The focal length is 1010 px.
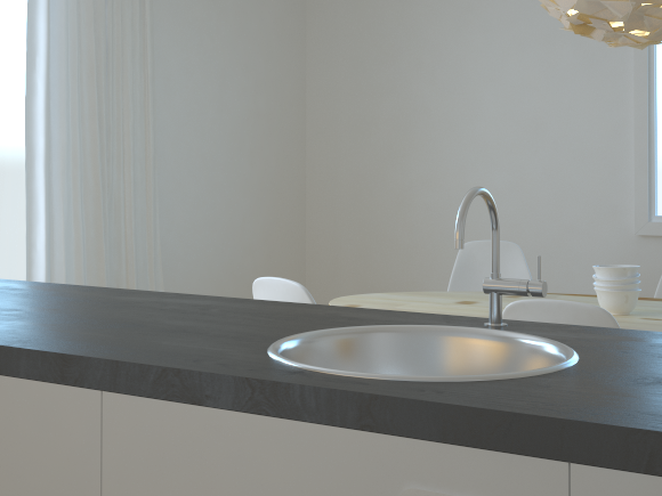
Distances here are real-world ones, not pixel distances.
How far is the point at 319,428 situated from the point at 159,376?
0.23 metres

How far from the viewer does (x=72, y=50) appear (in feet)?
13.4

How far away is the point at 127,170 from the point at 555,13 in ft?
6.79

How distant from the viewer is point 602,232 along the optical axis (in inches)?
196

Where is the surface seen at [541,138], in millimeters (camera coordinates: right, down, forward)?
(1064, -554, 5088)

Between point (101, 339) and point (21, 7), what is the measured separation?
3.02 metres

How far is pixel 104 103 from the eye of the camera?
4240mm

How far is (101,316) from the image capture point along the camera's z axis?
1.66 m

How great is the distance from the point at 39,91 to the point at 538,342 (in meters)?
3.04

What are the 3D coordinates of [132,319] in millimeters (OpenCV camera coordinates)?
(-316, 114, 1626)

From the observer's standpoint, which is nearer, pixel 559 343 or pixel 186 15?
pixel 559 343

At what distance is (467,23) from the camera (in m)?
5.25

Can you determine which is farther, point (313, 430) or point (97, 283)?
point (97, 283)

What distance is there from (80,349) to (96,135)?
2978 millimetres

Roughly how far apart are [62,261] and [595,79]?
2680 millimetres

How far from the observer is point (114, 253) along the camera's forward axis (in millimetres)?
4378

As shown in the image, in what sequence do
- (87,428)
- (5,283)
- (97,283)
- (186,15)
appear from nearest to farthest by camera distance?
(87,428), (5,283), (97,283), (186,15)

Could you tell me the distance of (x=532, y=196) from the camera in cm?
513

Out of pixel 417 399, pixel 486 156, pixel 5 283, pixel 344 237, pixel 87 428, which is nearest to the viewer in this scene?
pixel 417 399

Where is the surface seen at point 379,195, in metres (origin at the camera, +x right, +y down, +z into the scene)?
(0.27, -0.29, 5.58)

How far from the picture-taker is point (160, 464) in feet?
4.09

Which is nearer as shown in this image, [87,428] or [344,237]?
[87,428]

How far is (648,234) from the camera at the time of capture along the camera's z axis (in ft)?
15.8
